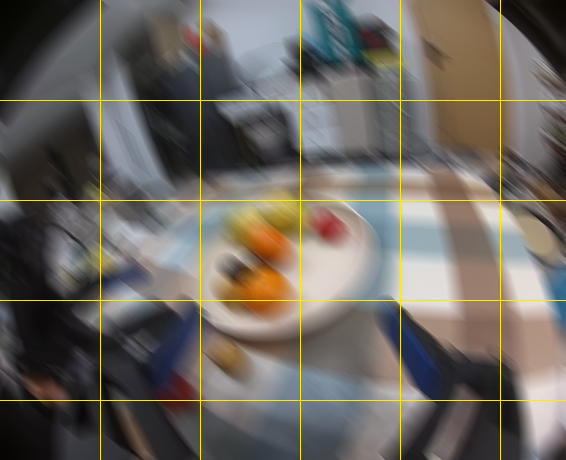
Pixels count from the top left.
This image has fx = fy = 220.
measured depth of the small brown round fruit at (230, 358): 5in
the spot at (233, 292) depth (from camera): 7in
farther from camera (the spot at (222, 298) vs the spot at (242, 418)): the spot at (222, 298)
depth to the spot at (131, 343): 4in
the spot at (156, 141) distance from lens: 87in
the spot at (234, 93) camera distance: 71in
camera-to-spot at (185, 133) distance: 76in
